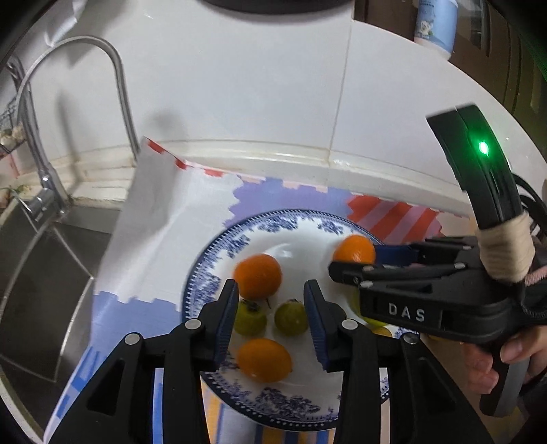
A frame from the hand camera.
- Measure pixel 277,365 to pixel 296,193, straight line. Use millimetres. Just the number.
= 208
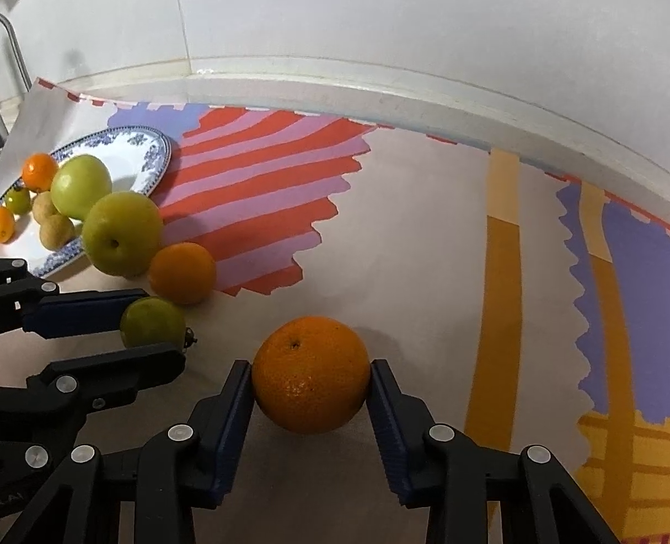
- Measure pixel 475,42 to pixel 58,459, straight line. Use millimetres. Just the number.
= 326
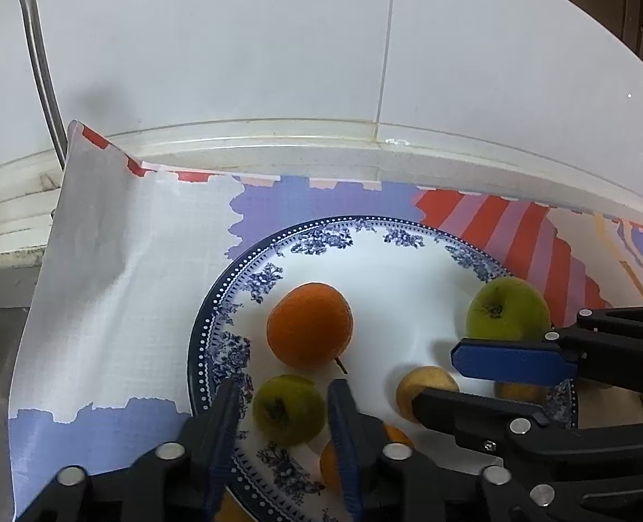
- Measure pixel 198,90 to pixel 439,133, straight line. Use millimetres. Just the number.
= 209
